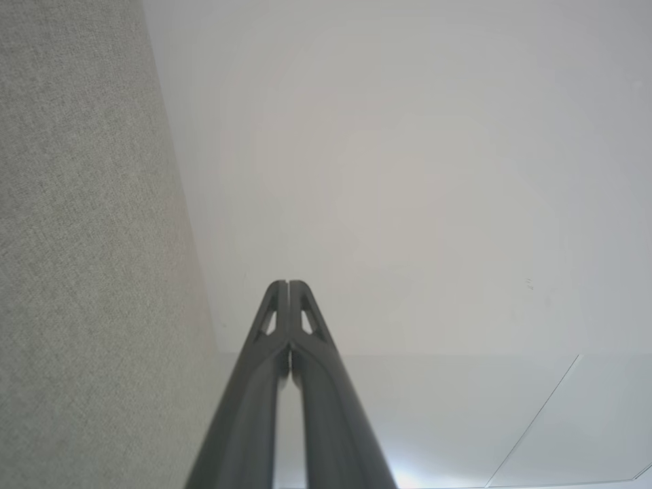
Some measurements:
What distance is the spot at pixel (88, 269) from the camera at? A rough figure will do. About 18 centimetres from the camera.
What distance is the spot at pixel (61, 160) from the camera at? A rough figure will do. About 16 centimetres from the camera.
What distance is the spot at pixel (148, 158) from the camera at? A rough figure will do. About 27 centimetres from the camera.
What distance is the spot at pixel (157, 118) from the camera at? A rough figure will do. About 30 centimetres from the camera.
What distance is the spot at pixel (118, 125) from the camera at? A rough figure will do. About 22 centimetres from the camera.
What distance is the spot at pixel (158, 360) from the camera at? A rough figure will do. About 28 centimetres from the camera.
